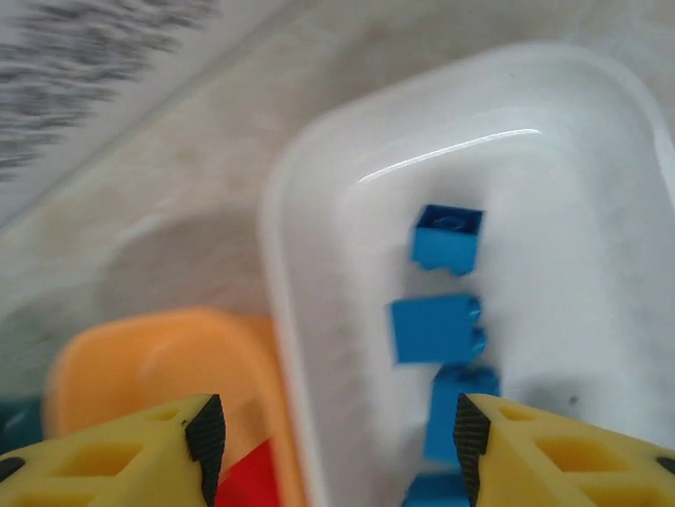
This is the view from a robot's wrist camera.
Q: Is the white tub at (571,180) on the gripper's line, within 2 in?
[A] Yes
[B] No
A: [B] No
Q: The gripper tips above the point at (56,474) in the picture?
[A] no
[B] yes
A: [B] yes
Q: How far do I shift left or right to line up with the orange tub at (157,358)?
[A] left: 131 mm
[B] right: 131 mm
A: [A] left: 131 mm
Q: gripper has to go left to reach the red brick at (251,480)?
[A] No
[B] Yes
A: [B] Yes
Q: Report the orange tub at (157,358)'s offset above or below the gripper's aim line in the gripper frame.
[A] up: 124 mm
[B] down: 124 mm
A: [B] down: 124 mm
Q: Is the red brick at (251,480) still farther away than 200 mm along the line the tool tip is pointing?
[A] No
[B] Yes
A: [A] No
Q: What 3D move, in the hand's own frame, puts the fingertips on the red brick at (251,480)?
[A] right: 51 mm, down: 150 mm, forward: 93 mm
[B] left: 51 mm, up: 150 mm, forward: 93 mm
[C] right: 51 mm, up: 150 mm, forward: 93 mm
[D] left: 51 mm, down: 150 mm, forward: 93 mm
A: [D] left: 51 mm, down: 150 mm, forward: 93 mm
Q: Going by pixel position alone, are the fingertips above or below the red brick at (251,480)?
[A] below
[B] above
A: [B] above
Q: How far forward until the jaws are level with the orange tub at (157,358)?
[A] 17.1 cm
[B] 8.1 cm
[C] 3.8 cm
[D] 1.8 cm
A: [A] 17.1 cm
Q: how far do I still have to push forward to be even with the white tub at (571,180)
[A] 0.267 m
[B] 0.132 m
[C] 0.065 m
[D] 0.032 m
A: [B] 0.132 m
